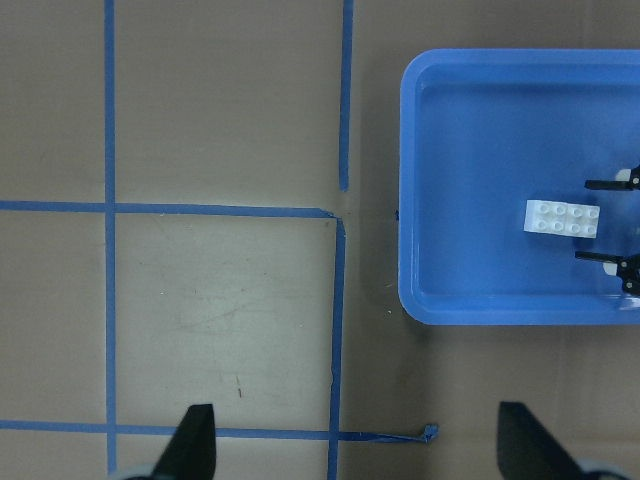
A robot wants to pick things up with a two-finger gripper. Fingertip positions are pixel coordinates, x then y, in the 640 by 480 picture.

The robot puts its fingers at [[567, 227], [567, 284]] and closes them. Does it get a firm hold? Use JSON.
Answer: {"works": false, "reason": "finger_hits_object"}

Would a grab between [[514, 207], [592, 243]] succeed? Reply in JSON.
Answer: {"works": false, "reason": "blocked"}

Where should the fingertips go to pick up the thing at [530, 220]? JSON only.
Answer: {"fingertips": [[553, 244], [561, 192]]}

